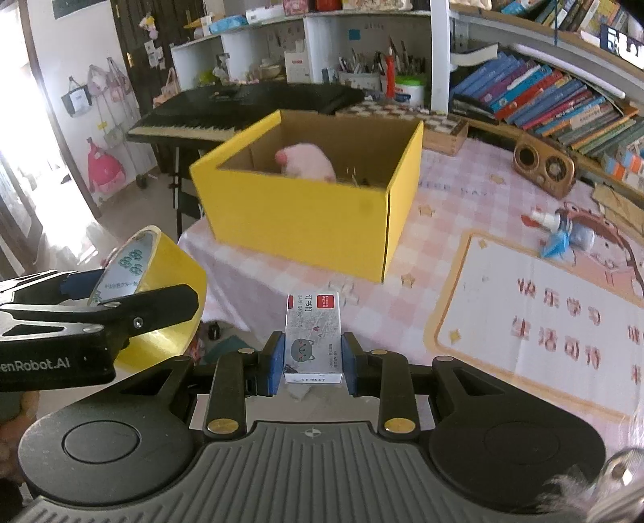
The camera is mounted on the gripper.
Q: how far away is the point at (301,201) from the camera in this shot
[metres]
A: approx. 0.291 m
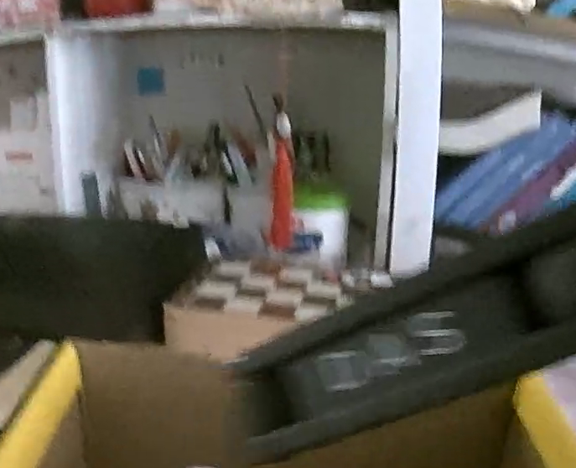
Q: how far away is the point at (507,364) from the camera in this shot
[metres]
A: approx. 0.088 m
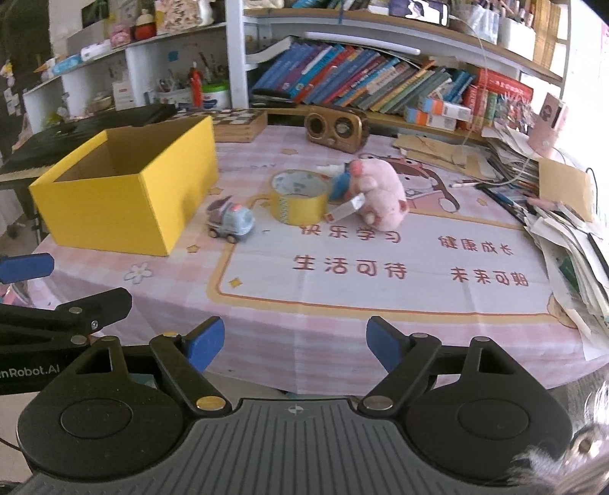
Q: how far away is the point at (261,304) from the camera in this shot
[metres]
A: approx. 0.288 m
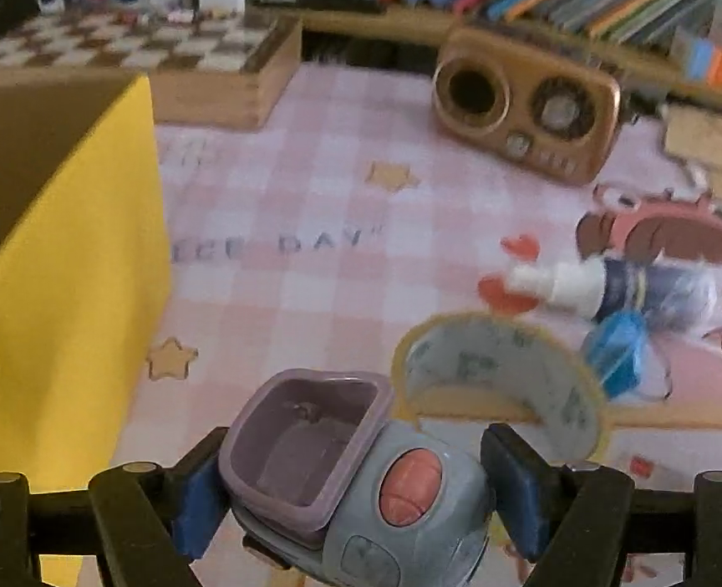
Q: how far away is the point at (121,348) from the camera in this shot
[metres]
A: approx. 0.244 m
